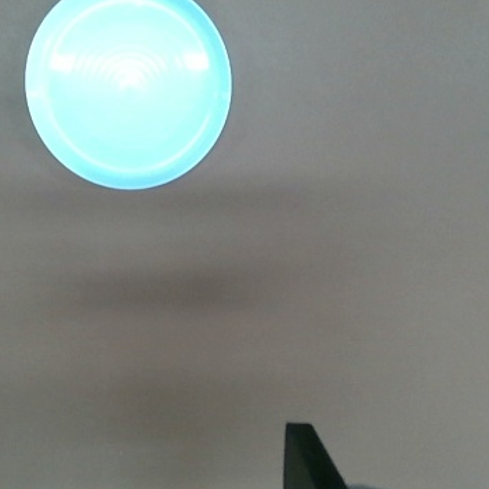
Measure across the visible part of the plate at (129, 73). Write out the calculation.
Physical size ≈ 18.5 cm
Edge pixels: (25, 82), (231, 82)
Size in pixels = 231 − 25 = 206 px
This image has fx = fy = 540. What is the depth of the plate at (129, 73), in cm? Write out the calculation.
Distance = focal length × physical size / size in pixels = 540 × 18.5 / 206 = 48.5 cm
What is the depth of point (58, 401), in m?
0.569
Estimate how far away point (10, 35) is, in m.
0.482
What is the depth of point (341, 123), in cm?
50.7
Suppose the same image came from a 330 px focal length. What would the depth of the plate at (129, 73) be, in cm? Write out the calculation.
Distance = focal length × physical size / size in pixels = 330 × 18.5 / 206 = 29.6 cm
